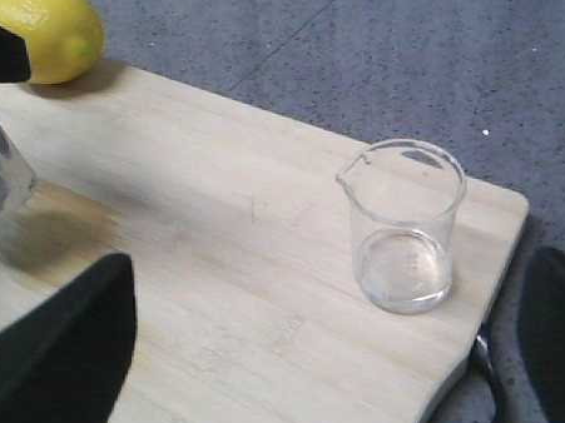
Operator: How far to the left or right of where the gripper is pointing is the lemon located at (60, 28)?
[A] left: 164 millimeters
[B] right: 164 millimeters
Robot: A
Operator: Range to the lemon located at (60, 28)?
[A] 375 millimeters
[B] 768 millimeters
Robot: A
